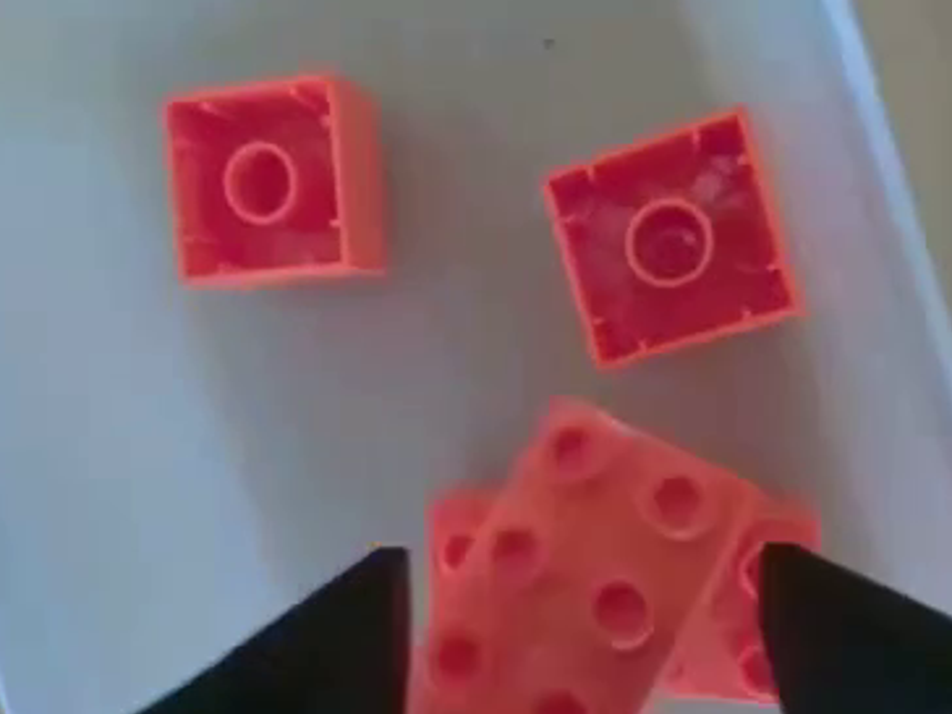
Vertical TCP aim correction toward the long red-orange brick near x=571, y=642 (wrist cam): down
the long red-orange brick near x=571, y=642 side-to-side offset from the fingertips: left by 0.2 centimetres
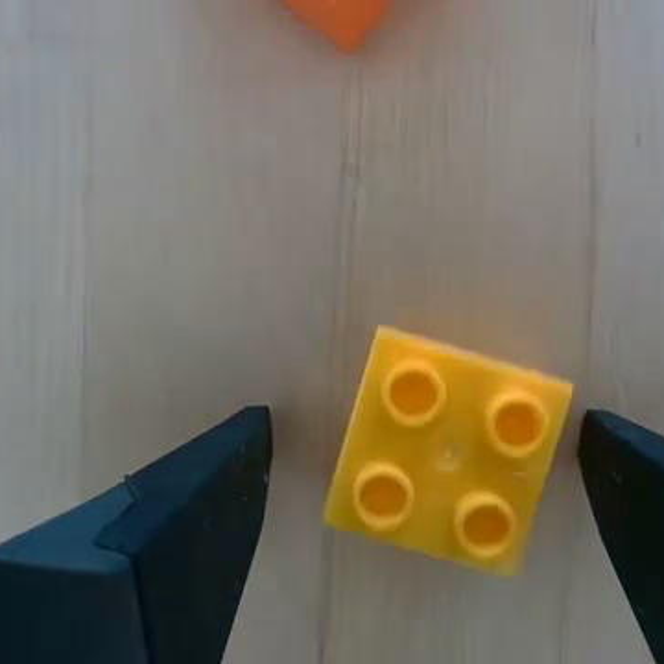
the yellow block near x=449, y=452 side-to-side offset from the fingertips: right by 0.2 centimetres
